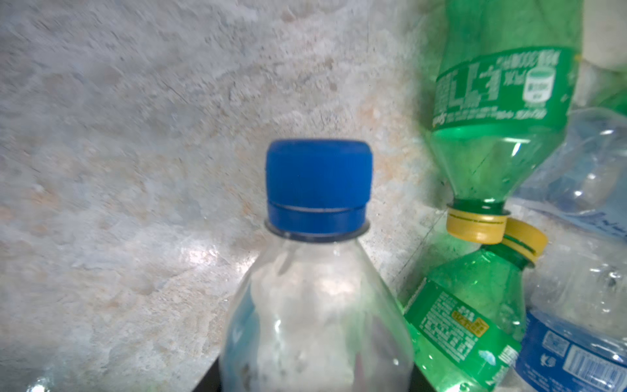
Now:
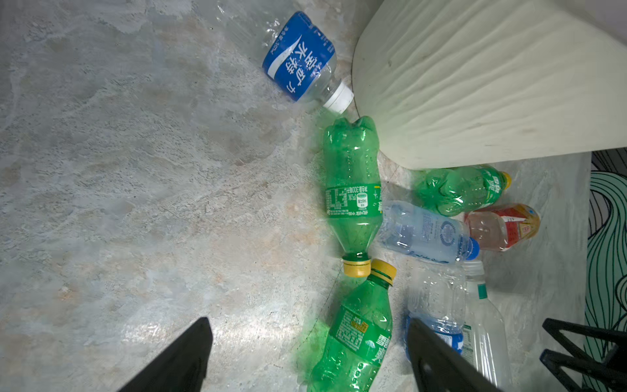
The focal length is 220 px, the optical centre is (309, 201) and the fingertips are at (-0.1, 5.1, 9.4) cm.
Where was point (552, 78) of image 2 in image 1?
out of view
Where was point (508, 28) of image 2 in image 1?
out of view
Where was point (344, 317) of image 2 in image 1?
[439, 301]
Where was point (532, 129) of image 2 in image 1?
out of view
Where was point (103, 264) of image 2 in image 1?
[85, 161]
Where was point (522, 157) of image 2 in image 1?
out of view
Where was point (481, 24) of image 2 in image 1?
out of view
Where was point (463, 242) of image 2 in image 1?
out of view
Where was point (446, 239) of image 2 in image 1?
out of view
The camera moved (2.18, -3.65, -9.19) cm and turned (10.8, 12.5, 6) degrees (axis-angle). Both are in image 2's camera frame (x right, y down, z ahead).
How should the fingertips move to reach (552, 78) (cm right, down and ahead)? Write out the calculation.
Same point in image 1: out of view, so can't triangulate
Estimated depth ≈ 13.4 cm
Right of the camera ≈ 14.9 cm
Down from the camera ≈ -7.0 cm
Offset = (right, down, depth) − fingertips = (14.9, -7.0, 13.4) − (-0.1, 5.1, 9.4) = (15.0, -12.1, 4.0) cm
Between the fingers? no
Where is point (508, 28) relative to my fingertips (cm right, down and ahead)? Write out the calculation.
Same point in image 1: out of view, so can't triangulate
Estimated depth ≈ 13.4 cm
Right of the camera ≈ 12.2 cm
Down from the camera ≈ -9.9 cm
Offset = (right, down, depth) − fingertips = (12.2, -9.9, 13.4) − (-0.1, 5.1, 9.4) = (12.3, -15.0, 4.0) cm
Between the fingers? no
